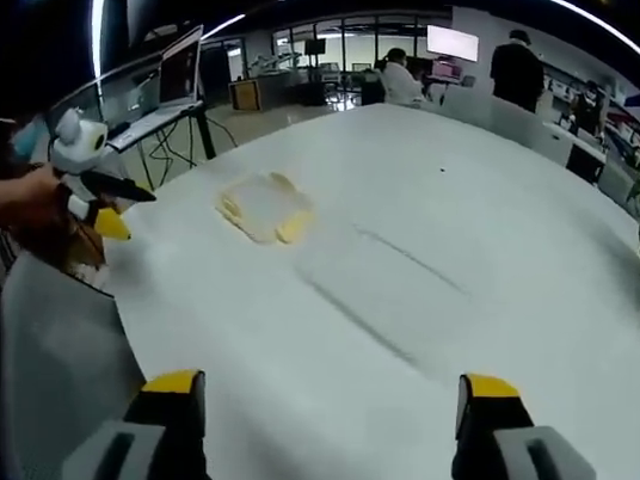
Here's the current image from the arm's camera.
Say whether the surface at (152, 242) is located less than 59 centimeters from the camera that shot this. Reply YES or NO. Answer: YES
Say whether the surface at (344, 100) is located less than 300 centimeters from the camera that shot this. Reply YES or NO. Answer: NO
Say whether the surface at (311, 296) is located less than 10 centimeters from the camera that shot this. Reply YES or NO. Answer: NO
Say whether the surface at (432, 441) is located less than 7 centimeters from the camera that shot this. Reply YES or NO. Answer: NO
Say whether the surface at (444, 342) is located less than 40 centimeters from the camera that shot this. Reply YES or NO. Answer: YES
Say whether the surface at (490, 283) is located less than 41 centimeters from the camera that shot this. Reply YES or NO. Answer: YES
